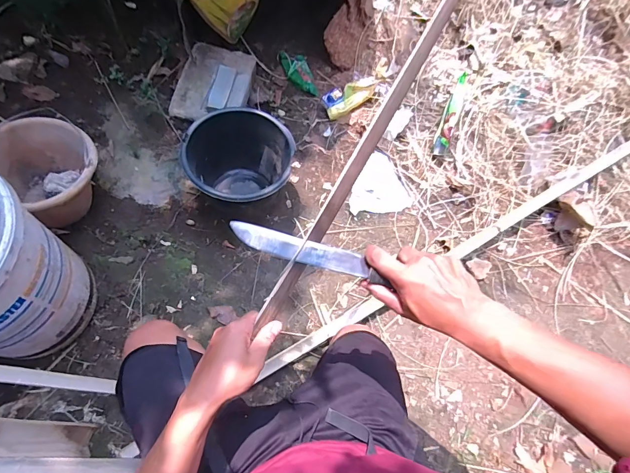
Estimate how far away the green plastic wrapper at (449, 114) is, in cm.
117.2
